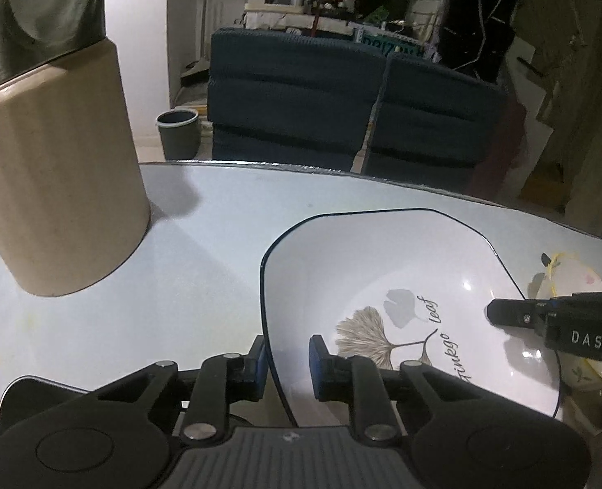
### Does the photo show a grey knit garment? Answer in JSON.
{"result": false}

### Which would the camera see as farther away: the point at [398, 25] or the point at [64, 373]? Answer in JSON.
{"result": "point at [398, 25]"}

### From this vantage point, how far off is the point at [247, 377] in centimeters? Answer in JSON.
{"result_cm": 9.7}

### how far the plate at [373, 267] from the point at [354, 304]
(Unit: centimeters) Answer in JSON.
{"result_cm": 2.9}

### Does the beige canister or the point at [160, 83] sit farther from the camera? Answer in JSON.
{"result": "point at [160, 83]"}

